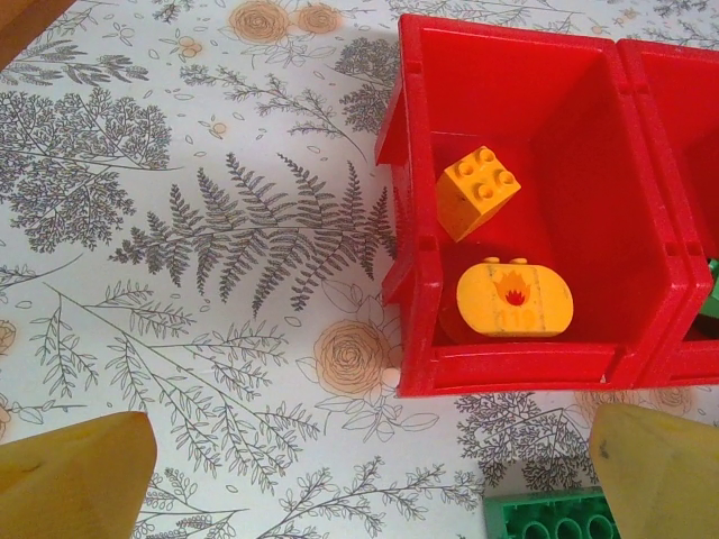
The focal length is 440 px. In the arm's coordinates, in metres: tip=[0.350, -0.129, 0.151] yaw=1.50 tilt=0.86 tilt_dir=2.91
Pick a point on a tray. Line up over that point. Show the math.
Tray: at (410, 168)
Where the gripper would land: (321, 443)
Offset right in the picture ≈ 0.028 m
Offset up in the picture ≈ 0.106 m
Picture right, in the arm's axes = (cos(yaw), sin(yaw)) = (cos(1.50), sin(1.50)) = (0.071, 0.997)
Picture up, in the arm's axes = (-sin(yaw), cos(yaw)) = (-0.997, 0.071)
Move = offset right × picture right + offset up × picture up = 0.028 × (0.071, 0.997) + 0.106 × (-0.997, 0.071) = (-0.104, 0.035) m
New position = tip + move = (0.350, -0.129) + (-0.104, 0.035) = (0.246, -0.094) m
Distance to move = √((-0.104)² + 0.035²) = 0.110 m
Lined up before the move (within 0.02 m)? 0.110 ≥ 0.02, so no
